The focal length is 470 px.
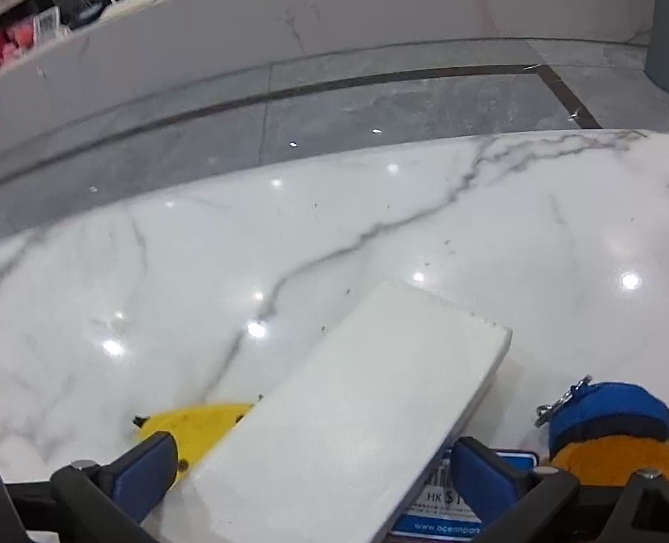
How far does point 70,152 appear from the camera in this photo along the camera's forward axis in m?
1.266

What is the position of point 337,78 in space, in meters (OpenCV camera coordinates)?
(0.012, -0.522, 1.197)

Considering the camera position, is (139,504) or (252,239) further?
(252,239)

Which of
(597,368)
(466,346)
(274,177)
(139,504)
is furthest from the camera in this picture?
(274,177)

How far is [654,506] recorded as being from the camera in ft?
0.214

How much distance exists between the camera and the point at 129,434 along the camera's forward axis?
186mm

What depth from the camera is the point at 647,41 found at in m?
1.176

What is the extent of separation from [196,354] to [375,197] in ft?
0.413

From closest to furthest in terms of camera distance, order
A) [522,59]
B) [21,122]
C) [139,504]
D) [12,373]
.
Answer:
[139,504] → [12,373] → [522,59] → [21,122]

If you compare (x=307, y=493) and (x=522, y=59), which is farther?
(x=522, y=59)

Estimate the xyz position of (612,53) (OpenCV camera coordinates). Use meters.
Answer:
(0.853, -0.699, 1.159)

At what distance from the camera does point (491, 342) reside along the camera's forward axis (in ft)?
0.498

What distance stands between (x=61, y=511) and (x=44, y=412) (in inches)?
6.53

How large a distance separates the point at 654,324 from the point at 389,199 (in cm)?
15.2

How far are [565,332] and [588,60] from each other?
132.0 cm

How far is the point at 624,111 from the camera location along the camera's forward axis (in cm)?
96.0

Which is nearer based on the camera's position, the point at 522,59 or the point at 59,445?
the point at 59,445

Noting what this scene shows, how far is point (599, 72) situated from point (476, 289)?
1.254 meters

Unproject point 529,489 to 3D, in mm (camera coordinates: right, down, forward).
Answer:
(41, 44, 84)

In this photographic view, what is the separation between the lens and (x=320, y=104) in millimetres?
1121

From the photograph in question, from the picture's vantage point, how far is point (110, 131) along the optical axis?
127.0cm

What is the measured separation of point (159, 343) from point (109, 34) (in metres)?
1.346

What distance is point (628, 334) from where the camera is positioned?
17.9 cm
